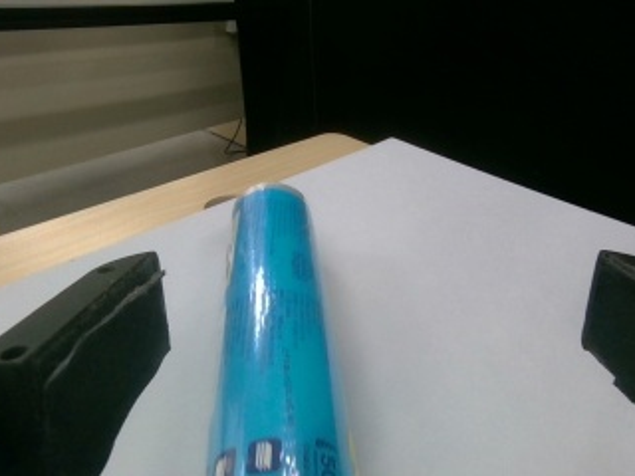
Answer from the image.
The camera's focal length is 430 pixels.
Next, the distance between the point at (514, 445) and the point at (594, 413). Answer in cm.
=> Looks like 5.7 cm.
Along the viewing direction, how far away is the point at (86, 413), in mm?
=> Roughly 65 mm from the viewpoint.
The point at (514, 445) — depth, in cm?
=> Close to 21.6 cm.
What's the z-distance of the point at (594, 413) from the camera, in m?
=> 0.234 m from the camera.
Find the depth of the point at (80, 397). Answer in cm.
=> The camera is 6.4 cm from the point at (80, 397).
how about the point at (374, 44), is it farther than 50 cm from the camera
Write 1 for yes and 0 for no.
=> 1
